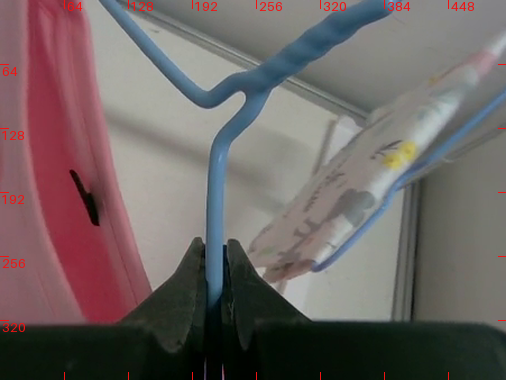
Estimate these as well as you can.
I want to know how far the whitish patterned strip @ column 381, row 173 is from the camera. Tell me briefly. It's roughly 0.295 m from the lens.
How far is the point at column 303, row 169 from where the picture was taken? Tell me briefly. Somewhere near 0.641 m.
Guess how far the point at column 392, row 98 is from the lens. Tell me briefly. The depth is 0.745 m.
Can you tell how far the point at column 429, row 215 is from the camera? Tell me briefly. Roughly 0.738 m.
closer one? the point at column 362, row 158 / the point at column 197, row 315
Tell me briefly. the point at column 197, row 315
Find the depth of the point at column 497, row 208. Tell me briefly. Roughly 0.614 m.
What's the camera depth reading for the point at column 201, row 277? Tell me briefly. I'd estimate 0.103 m.
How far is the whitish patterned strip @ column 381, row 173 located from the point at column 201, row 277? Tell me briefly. Estimated: 0.217 m.
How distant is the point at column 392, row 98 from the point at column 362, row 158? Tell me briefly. It comes to 0.428 m.
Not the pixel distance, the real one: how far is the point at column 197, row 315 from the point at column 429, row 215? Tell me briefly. Somewhere around 0.719 m.
